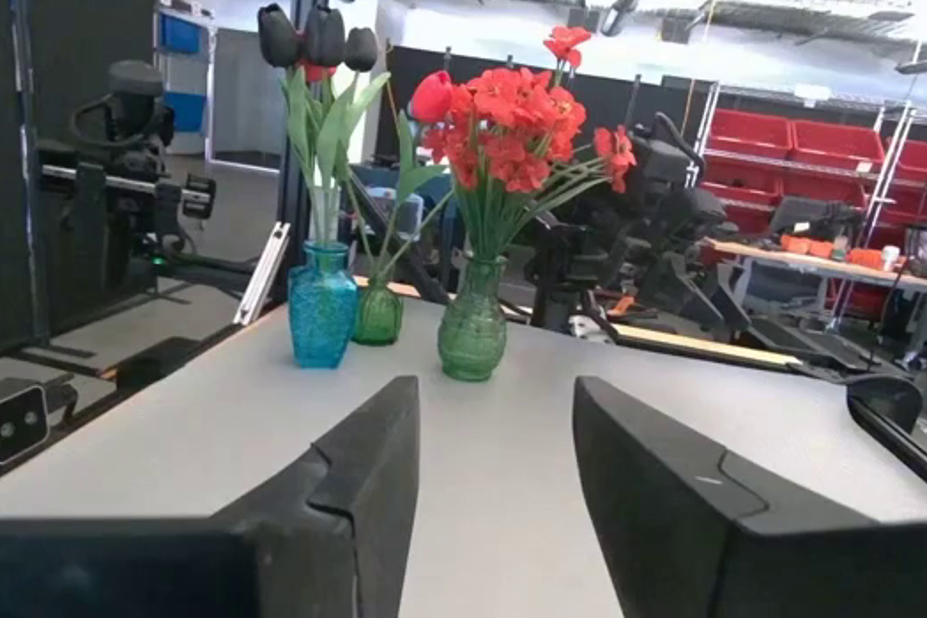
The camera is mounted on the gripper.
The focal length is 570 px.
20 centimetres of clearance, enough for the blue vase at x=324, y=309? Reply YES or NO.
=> YES.
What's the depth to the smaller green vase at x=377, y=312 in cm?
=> 66.8
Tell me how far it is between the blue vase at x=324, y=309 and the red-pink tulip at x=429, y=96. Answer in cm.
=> 22.2
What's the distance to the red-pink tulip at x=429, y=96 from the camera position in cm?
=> 50.4
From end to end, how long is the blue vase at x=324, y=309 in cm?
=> 12.7
